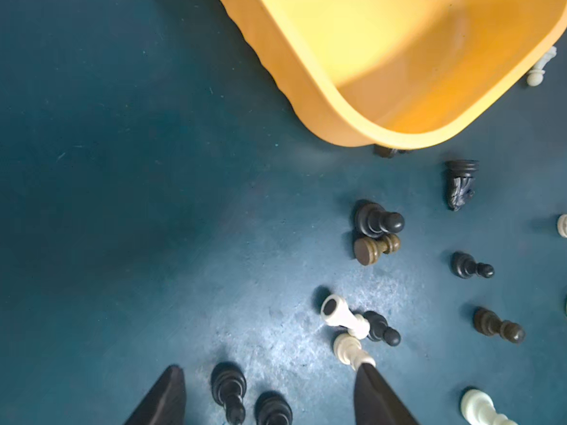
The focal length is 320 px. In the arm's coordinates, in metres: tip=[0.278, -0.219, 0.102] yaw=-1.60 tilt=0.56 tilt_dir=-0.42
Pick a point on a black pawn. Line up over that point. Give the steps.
Black pawn: pixel (386, 333)
Going straight down, the gripper lands at: (230, 310)
Gap right in the image: about 0.085 m
Gap up in the image: about -0.014 m
Image right, in the arm's axes = (cos(yaw), sin(yaw)) = (cos(-1.60), sin(-1.60)) = (-0.029, -1.000)
Image up, in the arm's axes = (-sin(yaw), cos(yaw)) = (1.000, -0.029)
Move = gap right * image right + gap up * image up = 0.085 * (-0.029, -1.000) + (-0.014) * (1.000, -0.029) = (-0.016, -0.085) m
Target = tip + move = (0.278, -0.219) + (-0.016, -0.085) = (0.262, -0.304) m
Length of the move = sqrt((-0.016)^2 + (-0.085)^2) = 0.086 m
Lined up before moving (within 0.02 m)? 0.086 >= 0.02, so no
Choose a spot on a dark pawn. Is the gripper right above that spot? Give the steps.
Dark pawn: pixel (273, 412)
Going straight down, the gripper lands at: (230, 310)
Gap right in the image: about 0.023 m
Gap up in the image: about -0.051 m
Image right, in the arm's axes = (cos(yaw), sin(yaw)) = (cos(-1.60), sin(-1.60)) = (-0.029, -1.000)
Image up, in the arm's axes = (-sin(yaw), cos(yaw)) = (1.000, -0.029)
Move = gap right * image right + gap up * image up = 0.023 * (-0.029, -1.000) + (-0.051) * (1.000, -0.029) = (-0.052, -0.022) m
Target = tip + move = (0.278, -0.219) + (-0.052, -0.022) = (0.226, -0.241) m
Length of the move = sqrt((-0.052)^2 + (-0.022)^2) = 0.056 m
Lined up (within 0.02 m)? 0.056 >= 0.02, so no
